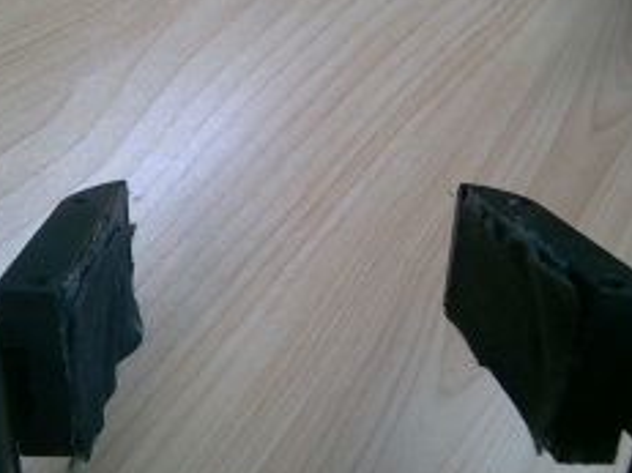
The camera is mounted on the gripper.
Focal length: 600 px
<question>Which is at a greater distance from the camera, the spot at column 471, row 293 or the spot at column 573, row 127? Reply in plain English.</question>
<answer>Probably the spot at column 573, row 127.</answer>
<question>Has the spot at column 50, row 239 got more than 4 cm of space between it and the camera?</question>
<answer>yep</answer>
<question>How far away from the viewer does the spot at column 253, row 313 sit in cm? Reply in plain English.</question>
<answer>Approximately 15.2 cm.</answer>
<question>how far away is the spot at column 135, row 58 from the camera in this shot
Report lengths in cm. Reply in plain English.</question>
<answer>Estimated at 16.7 cm.</answer>
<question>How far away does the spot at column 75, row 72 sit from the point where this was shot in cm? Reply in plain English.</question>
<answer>Its depth is about 15.7 cm.</answer>
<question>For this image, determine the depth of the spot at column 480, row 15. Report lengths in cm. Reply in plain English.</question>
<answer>It's about 23.6 cm away.</answer>
